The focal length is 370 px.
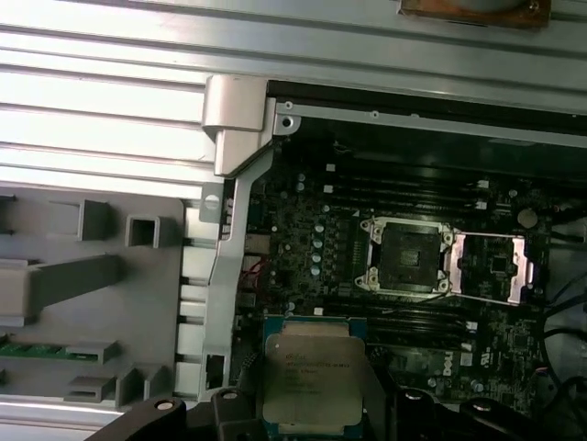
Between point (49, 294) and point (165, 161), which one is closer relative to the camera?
point (49, 294)

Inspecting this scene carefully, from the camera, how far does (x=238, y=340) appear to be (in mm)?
324

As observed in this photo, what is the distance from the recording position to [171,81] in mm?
373

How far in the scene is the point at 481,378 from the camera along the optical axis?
1.180 feet

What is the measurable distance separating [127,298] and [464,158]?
0.34m

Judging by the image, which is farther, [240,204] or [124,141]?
[124,141]

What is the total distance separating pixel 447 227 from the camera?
1.174 ft

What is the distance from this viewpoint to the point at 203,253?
0.37 meters

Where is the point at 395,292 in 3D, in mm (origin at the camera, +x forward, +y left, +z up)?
(357, -102, -66)

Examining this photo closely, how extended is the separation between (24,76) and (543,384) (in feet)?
2.03

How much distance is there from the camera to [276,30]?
37.7 centimetres

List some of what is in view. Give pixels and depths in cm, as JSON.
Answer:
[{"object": "cpu", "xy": [312, 378], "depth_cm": 15.3}]

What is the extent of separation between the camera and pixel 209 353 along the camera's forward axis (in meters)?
0.20

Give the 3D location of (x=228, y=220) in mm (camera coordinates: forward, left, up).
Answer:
(221, 39, 3)

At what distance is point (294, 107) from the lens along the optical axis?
0.680 ft

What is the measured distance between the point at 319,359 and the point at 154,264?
0.858 feet

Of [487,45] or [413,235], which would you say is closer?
[413,235]

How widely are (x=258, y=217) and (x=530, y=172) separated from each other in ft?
0.86
